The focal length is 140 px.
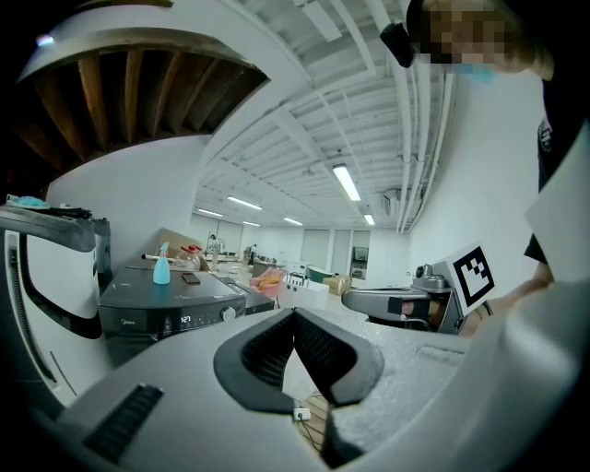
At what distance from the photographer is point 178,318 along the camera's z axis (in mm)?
370

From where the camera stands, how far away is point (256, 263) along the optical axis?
16.896 feet

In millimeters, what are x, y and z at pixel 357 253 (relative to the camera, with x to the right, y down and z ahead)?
(2575, 670, 5329)

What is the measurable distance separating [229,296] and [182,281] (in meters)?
0.306

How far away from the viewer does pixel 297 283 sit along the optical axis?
10.891ft

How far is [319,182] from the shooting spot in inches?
117.02

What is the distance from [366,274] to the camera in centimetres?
498.4

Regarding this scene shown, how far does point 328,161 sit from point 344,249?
14.095 feet

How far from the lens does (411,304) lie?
0.115 m

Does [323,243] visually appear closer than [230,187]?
No

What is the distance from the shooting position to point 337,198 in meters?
3.663

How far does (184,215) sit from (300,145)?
6.162ft

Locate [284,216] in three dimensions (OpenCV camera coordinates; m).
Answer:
(-0.372, -0.803, 5.381)

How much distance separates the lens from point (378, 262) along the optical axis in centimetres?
483.5

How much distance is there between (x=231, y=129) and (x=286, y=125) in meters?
0.672

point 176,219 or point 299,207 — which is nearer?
point 176,219

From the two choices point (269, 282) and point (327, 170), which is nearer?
point (327, 170)

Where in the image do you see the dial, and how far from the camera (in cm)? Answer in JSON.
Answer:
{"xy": [228, 315], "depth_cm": 52.4}
